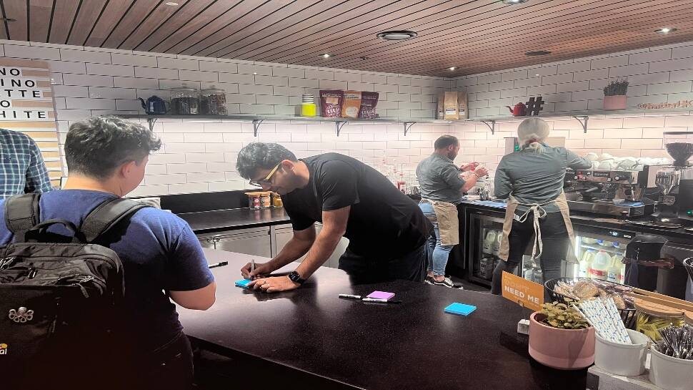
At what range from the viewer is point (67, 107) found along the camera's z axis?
392cm

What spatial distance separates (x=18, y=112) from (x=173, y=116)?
1158mm

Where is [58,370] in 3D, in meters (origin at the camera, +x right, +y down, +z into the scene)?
(-0.67, 0.41, 1.08)

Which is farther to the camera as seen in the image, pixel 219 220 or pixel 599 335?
pixel 219 220

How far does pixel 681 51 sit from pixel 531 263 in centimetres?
232

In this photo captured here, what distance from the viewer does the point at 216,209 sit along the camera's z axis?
4.78 metres

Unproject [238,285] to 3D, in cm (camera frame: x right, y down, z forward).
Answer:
(-49, 41, 210)

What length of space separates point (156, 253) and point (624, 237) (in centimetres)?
367

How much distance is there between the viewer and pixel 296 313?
1742 mm

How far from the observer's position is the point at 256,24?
10.5ft

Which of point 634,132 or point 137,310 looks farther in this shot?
point 634,132

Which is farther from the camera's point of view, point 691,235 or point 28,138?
point 691,235

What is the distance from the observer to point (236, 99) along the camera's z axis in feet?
15.5

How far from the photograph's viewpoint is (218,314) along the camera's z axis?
5.80ft

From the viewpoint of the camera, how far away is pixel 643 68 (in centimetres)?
443

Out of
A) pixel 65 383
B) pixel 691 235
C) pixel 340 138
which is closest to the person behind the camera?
pixel 65 383

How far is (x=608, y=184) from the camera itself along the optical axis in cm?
402

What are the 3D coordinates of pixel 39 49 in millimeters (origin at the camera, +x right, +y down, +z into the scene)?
(-2469, -1173, 3740)

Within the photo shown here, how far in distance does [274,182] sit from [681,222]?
317cm

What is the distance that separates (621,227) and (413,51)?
2314 millimetres

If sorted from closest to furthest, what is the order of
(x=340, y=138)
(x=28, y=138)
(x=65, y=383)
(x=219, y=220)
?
(x=65, y=383) → (x=28, y=138) → (x=219, y=220) → (x=340, y=138)

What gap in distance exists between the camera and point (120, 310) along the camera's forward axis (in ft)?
3.81

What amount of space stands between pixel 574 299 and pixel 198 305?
114 cm
